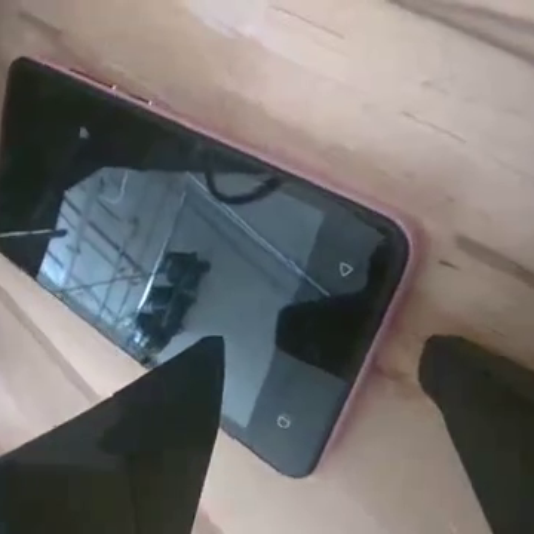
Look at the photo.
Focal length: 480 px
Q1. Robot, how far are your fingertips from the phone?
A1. 0.052 m away.

